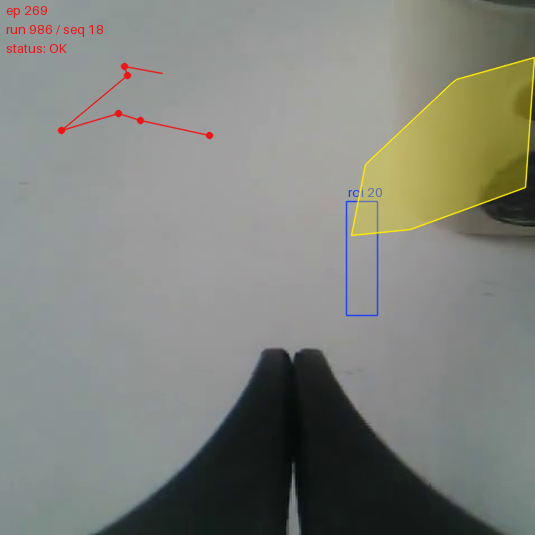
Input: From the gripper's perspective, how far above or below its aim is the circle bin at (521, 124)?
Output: Jog 42 mm up.
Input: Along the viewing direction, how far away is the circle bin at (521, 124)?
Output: About 200 mm from the camera.
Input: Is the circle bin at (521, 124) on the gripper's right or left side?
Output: From what I can see, right.
